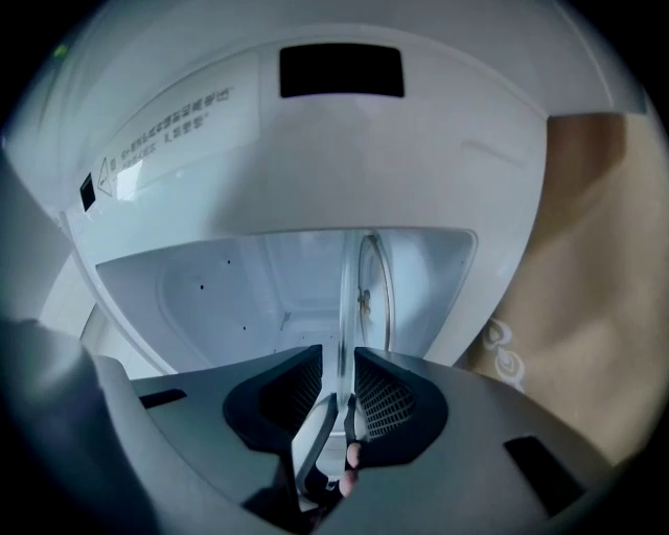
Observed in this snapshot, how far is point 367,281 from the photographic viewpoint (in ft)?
0.657

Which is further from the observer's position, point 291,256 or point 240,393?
point 291,256

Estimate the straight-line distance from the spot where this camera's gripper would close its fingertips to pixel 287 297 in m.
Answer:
0.277

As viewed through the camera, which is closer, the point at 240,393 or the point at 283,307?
the point at 240,393

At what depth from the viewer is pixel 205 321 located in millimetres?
151

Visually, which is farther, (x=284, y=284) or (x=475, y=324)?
(x=284, y=284)

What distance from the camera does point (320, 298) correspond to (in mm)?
373

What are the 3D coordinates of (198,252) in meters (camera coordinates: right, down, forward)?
(-0.155, -0.022, 0.146)

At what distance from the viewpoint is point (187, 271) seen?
0.431 feet

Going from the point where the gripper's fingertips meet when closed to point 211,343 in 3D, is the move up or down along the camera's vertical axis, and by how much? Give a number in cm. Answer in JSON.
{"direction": "down", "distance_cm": 3.3}

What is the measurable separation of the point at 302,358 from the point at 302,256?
0.800 feet

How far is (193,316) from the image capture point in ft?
0.440

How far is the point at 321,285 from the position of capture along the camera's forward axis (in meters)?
0.355

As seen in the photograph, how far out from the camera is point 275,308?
336 mm

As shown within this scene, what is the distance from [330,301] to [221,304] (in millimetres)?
242

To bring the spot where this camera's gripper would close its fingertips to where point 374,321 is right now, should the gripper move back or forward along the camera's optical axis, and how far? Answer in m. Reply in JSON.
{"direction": "forward", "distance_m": 0.084}

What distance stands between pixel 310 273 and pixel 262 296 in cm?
10.9

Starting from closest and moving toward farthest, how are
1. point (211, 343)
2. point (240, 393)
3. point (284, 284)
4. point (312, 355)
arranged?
point (240, 393), point (312, 355), point (211, 343), point (284, 284)

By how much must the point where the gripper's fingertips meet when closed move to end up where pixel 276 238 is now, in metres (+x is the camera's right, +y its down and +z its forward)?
(-0.104, -0.116, 0.179)

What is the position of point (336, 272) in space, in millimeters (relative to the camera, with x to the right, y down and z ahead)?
(1, 1, 337)

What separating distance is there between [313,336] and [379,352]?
0.905 feet

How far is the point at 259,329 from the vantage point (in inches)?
10.78

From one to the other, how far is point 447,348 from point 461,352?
0.012m

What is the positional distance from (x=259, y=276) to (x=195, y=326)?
0.158 metres

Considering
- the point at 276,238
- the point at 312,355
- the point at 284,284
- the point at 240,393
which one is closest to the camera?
the point at 240,393

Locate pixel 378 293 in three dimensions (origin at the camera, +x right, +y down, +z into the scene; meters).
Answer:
(0.047, 0.023, 0.168)

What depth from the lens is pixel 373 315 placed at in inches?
7.57
